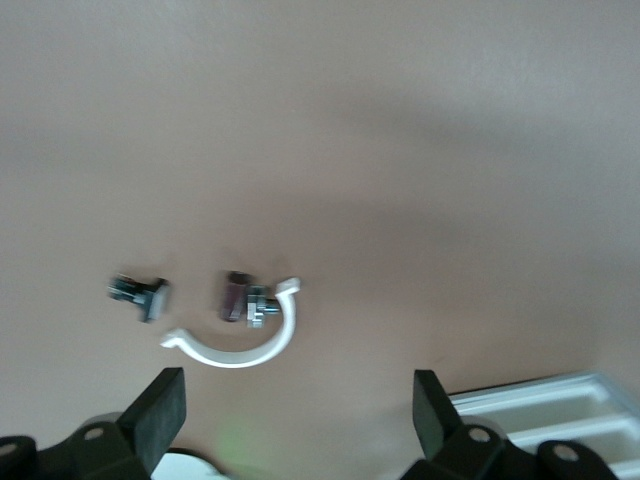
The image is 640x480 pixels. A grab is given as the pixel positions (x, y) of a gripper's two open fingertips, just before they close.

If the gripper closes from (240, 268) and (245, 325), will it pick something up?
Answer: Yes

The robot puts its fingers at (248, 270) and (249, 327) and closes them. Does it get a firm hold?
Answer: Yes

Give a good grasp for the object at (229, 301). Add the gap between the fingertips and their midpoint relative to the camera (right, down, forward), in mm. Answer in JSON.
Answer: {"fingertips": [[243, 326], [245, 269]], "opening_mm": 89, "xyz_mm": [-103, 71, 508]}

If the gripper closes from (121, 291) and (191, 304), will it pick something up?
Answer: No

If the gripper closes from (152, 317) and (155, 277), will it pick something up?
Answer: Yes

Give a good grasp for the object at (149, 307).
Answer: [[108, 293], [170, 298]]

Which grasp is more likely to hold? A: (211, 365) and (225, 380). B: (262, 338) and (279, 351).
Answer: B

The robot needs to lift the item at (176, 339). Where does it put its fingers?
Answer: [[268, 320], [308, 303]]

